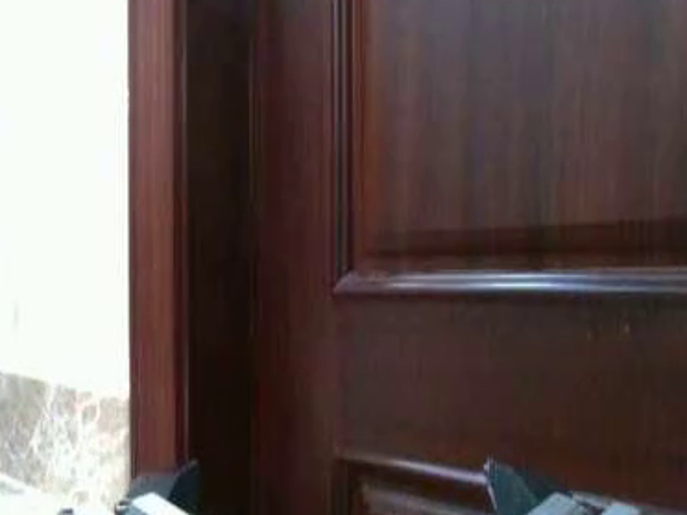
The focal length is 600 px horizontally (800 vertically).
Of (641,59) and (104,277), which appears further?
(104,277)

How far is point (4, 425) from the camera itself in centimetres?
81.0

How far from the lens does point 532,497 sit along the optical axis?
174 millimetres

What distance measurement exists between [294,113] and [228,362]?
8.89 inches

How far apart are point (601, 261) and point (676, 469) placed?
0.132 meters

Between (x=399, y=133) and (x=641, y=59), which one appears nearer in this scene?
(x=641, y=59)

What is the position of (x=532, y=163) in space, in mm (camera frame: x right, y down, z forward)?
(164, -62, 537)

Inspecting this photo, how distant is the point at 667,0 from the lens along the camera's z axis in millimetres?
481

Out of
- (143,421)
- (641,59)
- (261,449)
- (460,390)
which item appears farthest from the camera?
(261,449)

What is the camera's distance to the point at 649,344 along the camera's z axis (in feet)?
1.578

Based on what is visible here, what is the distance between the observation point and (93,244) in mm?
734

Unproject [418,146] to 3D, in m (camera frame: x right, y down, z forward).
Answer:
(0.072, -0.082, 0.600)

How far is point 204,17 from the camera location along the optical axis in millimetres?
659

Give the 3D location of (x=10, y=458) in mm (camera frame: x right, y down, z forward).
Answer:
(-464, 209, 800)

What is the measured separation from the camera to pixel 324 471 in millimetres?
654

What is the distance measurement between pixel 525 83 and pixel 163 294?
390 mm

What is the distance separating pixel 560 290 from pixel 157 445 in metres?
0.418

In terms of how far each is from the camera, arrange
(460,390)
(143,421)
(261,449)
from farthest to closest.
(261,449)
(143,421)
(460,390)

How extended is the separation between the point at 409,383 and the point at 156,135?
0.329 meters

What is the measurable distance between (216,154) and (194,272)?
0.104 metres

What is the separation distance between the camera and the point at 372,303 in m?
0.623

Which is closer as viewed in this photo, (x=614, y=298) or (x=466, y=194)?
(x=614, y=298)

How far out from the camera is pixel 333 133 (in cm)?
65.7
